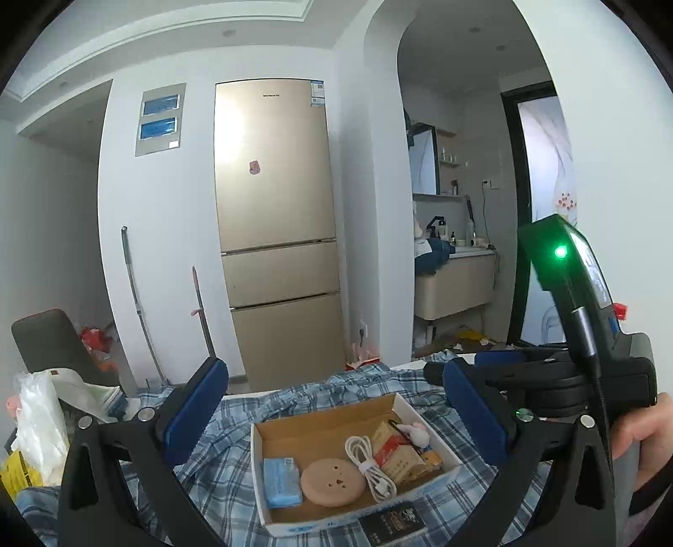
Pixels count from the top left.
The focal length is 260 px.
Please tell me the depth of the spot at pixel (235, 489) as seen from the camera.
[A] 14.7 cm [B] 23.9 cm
[B]

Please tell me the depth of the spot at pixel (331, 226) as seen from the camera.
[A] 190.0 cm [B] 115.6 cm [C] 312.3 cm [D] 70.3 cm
[B]

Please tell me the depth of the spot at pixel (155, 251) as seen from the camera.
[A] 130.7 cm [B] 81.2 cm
[A]

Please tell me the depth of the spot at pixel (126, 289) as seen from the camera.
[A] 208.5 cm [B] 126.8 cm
[B]

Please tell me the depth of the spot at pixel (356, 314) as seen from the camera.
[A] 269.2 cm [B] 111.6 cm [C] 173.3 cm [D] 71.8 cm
[C]

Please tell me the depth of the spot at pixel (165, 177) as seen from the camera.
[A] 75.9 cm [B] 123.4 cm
[B]

